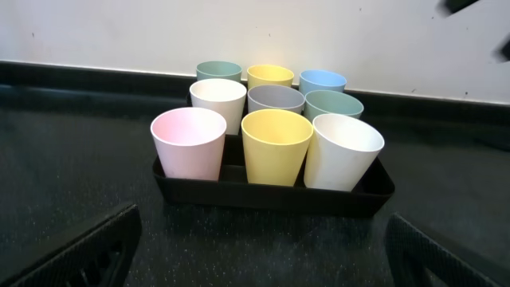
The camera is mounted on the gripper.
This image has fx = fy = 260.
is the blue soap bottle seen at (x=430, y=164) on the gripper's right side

no blue soap bottle in view

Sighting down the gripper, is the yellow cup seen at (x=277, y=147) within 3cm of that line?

no

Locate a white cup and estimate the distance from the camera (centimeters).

(x=343, y=150), 25.0cm

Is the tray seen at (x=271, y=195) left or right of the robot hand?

right

